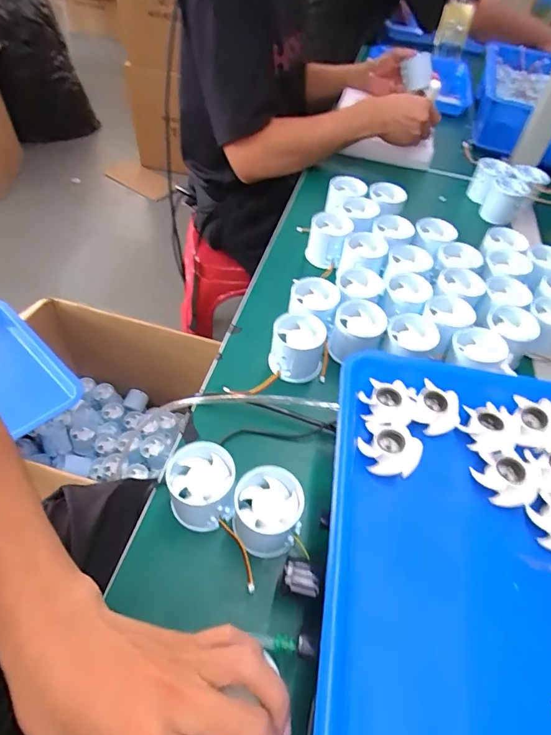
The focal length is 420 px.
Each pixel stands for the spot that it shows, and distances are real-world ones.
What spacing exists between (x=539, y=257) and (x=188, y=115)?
2.174 feet

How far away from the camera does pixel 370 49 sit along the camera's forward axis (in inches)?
48.64

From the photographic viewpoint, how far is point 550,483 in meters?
0.300

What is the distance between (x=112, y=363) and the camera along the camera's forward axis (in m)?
1.068

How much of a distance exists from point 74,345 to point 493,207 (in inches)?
37.47

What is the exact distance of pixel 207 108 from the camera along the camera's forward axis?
0.723 metres

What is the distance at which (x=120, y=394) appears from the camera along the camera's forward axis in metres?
1.129

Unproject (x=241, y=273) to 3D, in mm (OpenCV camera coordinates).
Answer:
(-81, -224, 1034)

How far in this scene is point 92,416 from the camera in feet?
3.511

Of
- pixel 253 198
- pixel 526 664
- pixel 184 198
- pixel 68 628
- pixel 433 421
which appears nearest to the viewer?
pixel 68 628

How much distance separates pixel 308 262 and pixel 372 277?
12.9 centimetres

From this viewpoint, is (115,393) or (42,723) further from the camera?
(115,393)

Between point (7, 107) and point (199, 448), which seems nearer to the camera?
point (199, 448)

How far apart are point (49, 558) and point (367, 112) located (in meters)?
0.748

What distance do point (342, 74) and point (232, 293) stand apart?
535 millimetres

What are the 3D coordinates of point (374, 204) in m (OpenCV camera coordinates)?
(0.137, -0.227, 0.598)

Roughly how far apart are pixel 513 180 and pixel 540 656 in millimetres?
678

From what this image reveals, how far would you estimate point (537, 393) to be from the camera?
0.356 m

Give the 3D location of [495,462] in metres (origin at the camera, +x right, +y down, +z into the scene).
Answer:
(0.165, 0.072, 0.311)

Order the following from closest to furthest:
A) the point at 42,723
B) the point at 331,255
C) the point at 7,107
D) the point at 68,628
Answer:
the point at 42,723, the point at 68,628, the point at 331,255, the point at 7,107

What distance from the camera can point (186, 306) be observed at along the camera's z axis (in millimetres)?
1276

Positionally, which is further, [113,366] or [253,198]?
[113,366]

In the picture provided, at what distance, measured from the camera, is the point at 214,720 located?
19.9 centimetres
